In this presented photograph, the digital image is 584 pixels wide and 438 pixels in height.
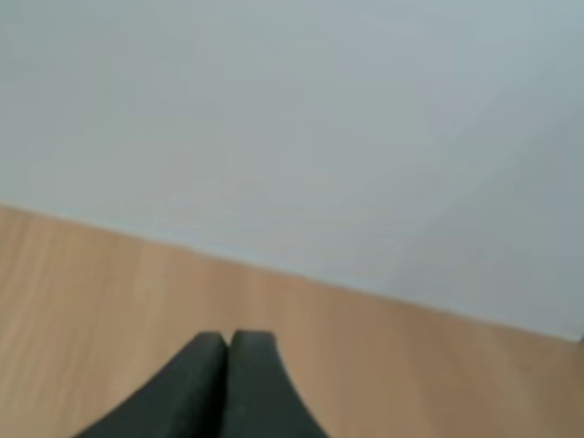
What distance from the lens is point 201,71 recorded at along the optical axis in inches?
18.57

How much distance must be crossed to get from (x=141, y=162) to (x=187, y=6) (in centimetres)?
12.3

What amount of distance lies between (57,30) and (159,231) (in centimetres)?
17.0

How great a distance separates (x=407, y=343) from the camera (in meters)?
0.545

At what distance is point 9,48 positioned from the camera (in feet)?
1.484

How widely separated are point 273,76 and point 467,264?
23.9 cm

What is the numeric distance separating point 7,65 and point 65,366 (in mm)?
206

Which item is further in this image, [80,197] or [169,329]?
[80,197]

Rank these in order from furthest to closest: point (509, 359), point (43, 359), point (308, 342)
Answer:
point (509, 359) → point (308, 342) → point (43, 359)

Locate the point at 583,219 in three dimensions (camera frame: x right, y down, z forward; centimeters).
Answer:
(24.6, 0.0, 56.9)

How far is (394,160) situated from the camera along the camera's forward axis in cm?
52.3

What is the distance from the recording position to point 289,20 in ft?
1.500

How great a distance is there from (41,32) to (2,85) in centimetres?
4.9

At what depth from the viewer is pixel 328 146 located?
51.1 centimetres

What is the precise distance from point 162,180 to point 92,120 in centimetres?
6.8

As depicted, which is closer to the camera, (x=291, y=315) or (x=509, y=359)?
(x=291, y=315)

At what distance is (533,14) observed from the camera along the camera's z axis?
0.471 meters

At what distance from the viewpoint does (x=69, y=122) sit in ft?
1.588

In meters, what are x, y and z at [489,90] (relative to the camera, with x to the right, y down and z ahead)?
(0.148, -0.096, 0.498)

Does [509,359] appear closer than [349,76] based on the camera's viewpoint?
No

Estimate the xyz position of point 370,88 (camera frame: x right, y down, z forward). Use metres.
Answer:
(0.057, -0.095, 0.490)

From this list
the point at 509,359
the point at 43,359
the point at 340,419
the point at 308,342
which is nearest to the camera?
the point at 43,359

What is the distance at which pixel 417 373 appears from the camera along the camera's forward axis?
0.518 m
